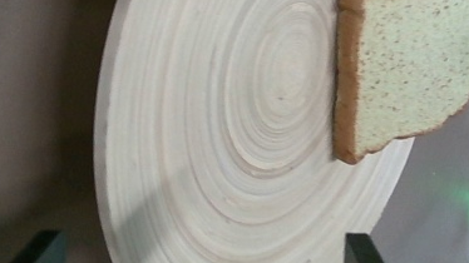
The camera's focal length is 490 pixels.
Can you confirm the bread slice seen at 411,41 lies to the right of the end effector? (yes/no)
yes

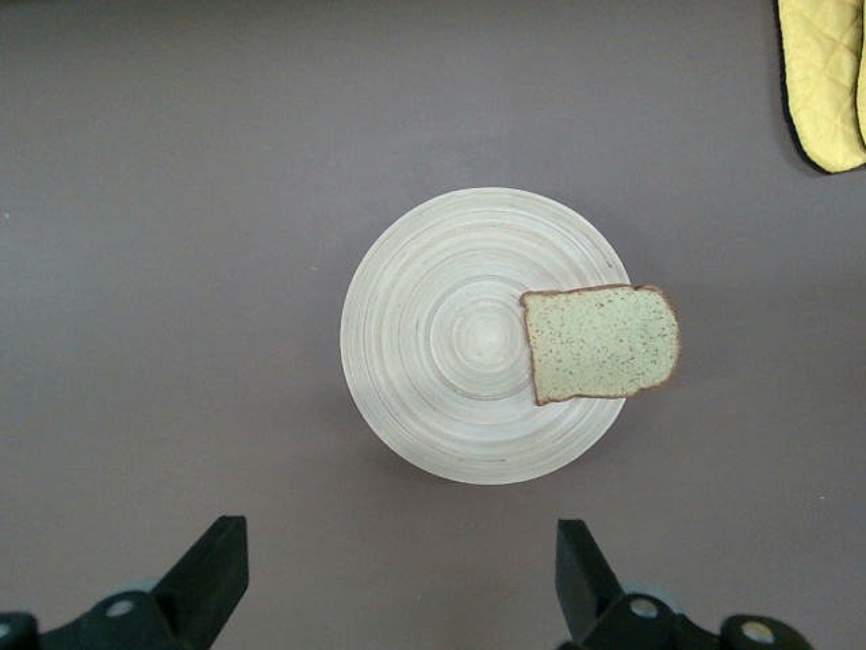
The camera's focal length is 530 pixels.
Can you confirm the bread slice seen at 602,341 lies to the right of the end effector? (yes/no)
yes

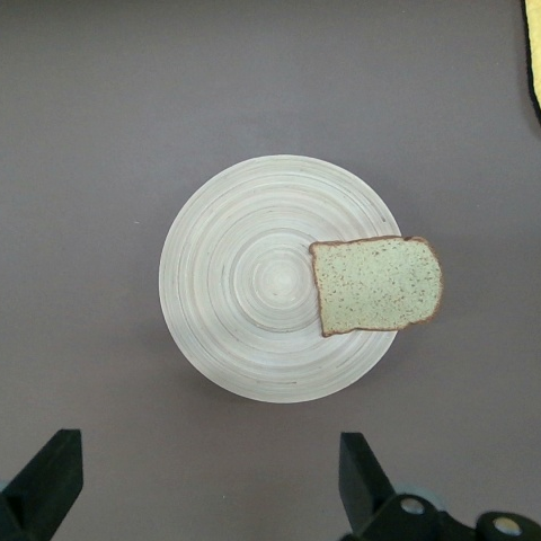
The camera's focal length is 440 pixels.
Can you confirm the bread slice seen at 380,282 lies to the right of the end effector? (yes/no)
yes

